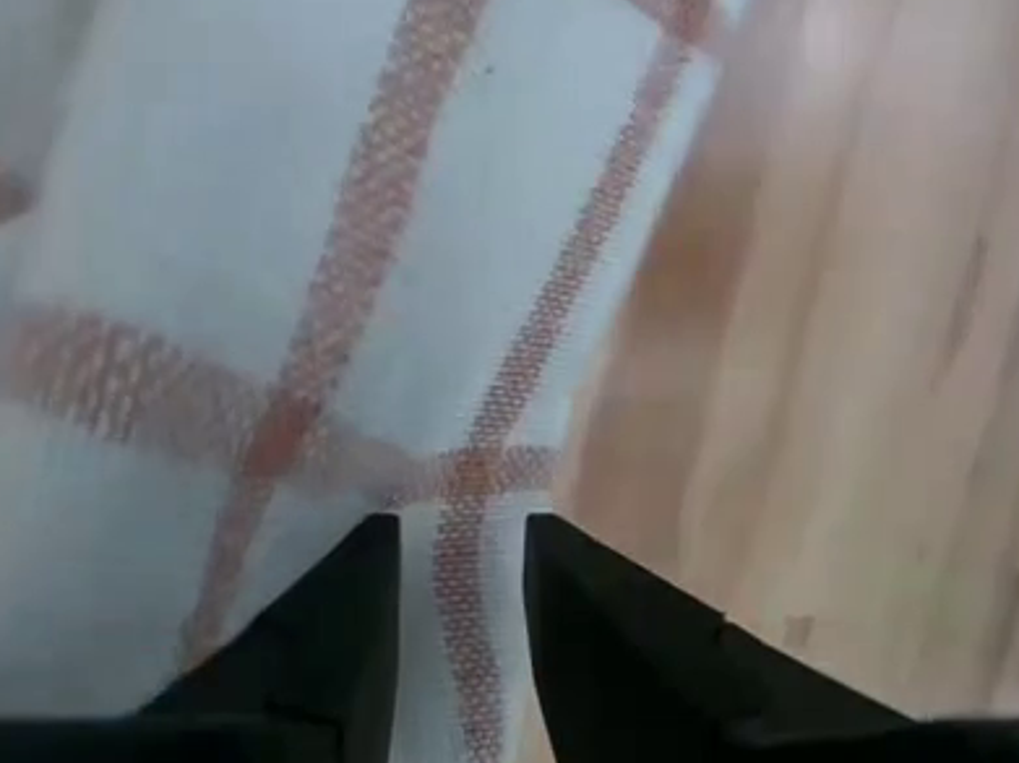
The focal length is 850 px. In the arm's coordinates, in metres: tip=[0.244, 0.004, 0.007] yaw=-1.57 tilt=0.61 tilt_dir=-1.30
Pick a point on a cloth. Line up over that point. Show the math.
Cloth: at (168, 305)
Going straight down, the gripper lands at: (394, 526)
Offset right in the image ~ -0.033 m
Offset up in the image ~ 0.034 m
Image right, in the arm's axes = (cos(yaw), sin(yaw)) = (cos(-1.57), sin(-1.57)) = (0.001, -1.000)
Image up, in the arm's axes = (-sin(yaw), cos(yaw)) = (1.000, 0.001)
Move = offset right * image right + offset up * image up = -0.033 * (0.001, -1.000) + 0.034 * (1.000, 0.001) = (0.034, 0.033) m
Target = tip + move = (0.244, 0.004) + (0.034, 0.033) = (0.278, 0.037) m
Length of the move = sqrt(0.034**2 + 0.033**2) = 0.047 m
Lined up before the move (within 0.02 m)? 0.047 >= 0.02, so no
